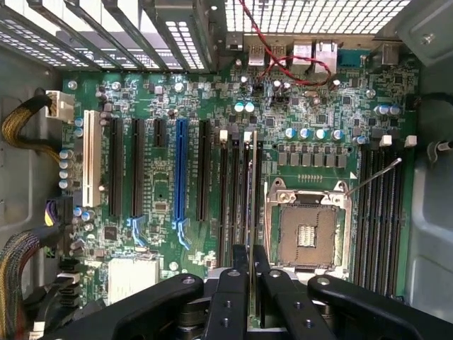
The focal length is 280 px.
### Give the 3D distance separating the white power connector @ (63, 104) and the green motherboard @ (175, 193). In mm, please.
123 mm.

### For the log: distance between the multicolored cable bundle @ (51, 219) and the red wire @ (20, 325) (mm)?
77 mm.

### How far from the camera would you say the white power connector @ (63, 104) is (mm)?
237 mm.

